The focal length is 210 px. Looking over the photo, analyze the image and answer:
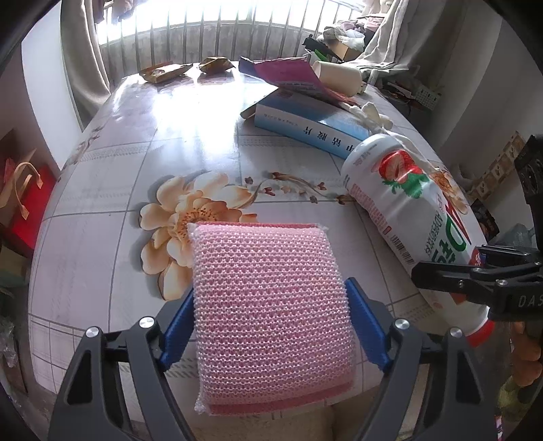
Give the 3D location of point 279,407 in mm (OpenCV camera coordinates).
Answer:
(4, 84, 72)

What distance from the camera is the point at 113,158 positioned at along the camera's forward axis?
0.596 ft

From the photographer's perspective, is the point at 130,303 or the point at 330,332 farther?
the point at 130,303

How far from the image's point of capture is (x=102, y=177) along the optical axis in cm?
16.6

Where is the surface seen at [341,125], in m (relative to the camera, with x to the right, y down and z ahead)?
(0.078, -0.115, 0.202)

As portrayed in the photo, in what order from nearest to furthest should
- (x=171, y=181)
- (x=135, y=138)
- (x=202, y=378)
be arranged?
(x=202, y=378) → (x=171, y=181) → (x=135, y=138)

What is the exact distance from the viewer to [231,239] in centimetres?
10.1

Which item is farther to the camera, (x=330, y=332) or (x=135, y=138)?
(x=135, y=138)

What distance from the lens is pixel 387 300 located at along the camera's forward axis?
142mm

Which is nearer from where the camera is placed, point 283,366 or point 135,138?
point 283,366

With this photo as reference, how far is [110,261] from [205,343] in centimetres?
11.1

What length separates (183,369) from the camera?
0.100m

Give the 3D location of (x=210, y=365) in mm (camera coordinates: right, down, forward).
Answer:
(-24, 56, 71)

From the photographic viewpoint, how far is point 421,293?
0.147m

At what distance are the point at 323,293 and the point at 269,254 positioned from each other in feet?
0.108

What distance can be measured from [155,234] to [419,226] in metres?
0.196

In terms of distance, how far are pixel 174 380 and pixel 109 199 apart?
16.4 cm

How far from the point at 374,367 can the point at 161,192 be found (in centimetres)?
22.4

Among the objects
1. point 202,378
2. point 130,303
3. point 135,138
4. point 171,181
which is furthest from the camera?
point 135,138

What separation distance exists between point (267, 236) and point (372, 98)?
506mm

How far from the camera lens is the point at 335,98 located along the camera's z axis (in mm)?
225

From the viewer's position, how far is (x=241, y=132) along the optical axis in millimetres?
226

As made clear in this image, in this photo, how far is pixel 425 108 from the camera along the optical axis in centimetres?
80.7
